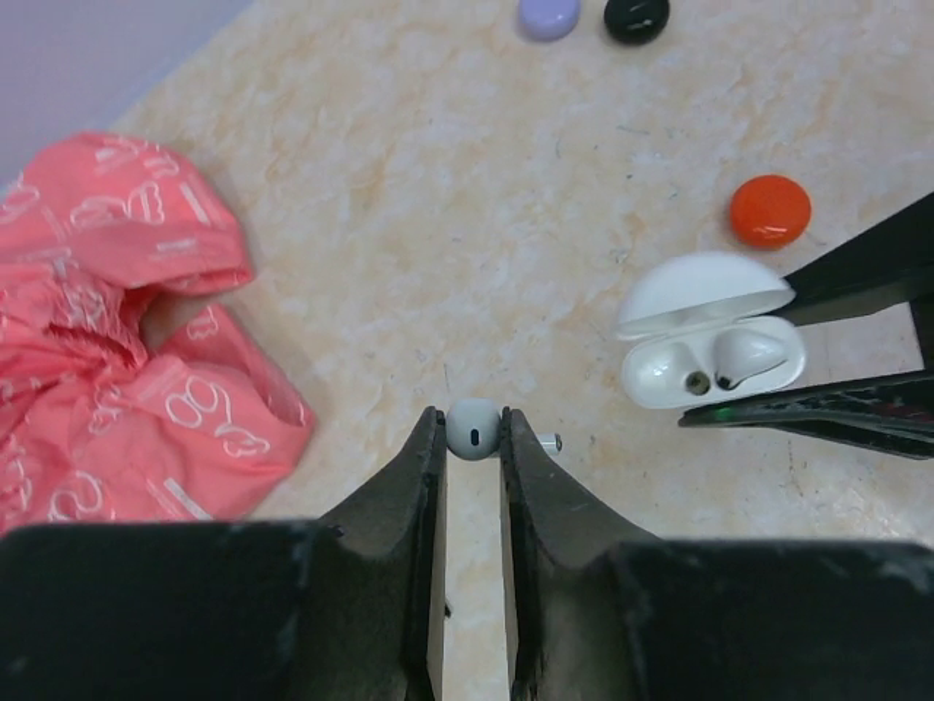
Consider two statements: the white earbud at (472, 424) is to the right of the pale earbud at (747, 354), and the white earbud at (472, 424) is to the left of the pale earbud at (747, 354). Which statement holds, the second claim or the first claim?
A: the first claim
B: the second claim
B
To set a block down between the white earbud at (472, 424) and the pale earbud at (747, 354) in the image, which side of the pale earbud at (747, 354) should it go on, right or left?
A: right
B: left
B
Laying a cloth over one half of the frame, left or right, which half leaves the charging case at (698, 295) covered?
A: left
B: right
B
